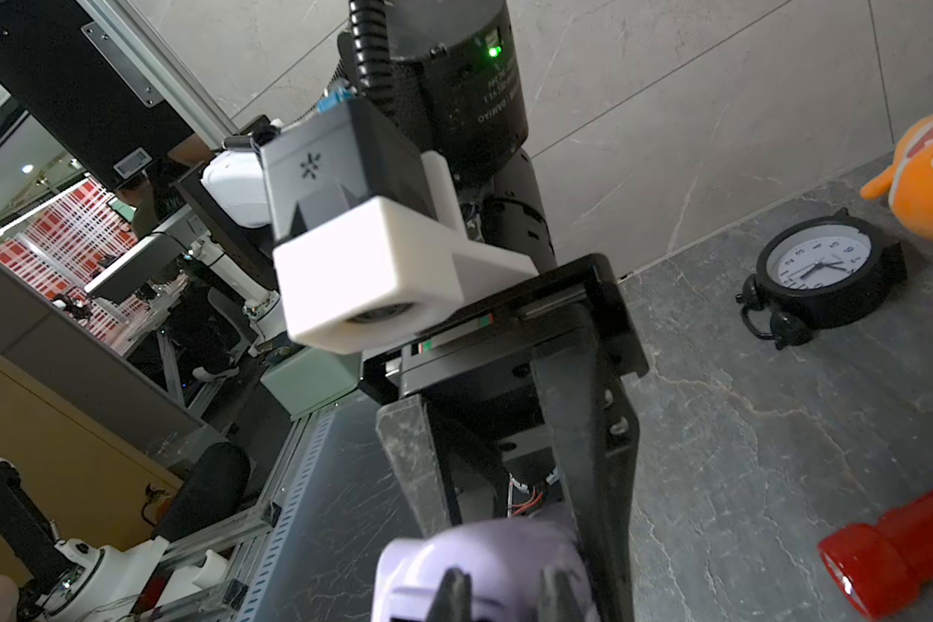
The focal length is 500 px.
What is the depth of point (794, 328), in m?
0.46
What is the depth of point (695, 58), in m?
0.60
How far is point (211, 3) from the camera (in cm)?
57.7
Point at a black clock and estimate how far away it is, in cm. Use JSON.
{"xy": [830, 267], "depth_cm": 45.8}
